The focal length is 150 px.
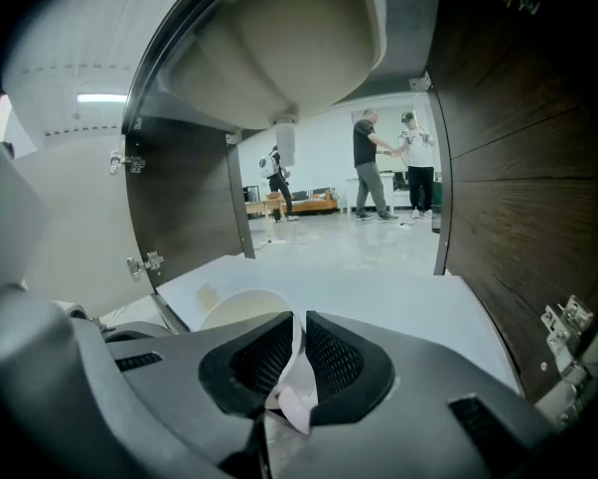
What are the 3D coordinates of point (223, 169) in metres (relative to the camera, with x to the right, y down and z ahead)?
(-0.307, -0.283, 0.535)

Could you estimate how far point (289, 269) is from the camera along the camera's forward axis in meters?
0.374

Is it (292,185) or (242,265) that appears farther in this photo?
(292,185)

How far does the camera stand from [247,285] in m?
0.324

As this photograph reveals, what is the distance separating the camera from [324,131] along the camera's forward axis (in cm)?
334.4

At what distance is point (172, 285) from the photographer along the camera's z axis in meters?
0.345

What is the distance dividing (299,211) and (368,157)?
2190 mm

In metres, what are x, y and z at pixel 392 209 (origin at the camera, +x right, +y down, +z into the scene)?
(1.949, -0.627, 2.785)

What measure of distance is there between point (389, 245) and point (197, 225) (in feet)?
3.932

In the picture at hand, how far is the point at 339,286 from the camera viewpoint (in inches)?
10.89

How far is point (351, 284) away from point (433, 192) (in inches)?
114.70

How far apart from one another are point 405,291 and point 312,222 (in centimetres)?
233.1

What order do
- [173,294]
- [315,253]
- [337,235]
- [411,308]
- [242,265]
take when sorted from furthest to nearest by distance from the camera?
1. [337,235]
2. [315,253]
3. [242,265]
4. [173,294]
5. [411,308]

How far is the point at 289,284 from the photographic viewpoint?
0.309 metres

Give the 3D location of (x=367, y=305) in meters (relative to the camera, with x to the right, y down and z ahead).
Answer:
(0.108, 0.105, 0.215)

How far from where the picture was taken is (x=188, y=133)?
1.266 ft

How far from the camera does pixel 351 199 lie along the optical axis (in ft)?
10.195

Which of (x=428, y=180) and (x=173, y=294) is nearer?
(x=173, y=294)

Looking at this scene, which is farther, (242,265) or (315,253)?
(315,253)

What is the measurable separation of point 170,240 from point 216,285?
222mm

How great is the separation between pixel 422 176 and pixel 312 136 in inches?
112.51

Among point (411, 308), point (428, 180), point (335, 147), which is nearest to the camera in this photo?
point (411, 308)

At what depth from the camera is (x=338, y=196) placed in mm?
3574
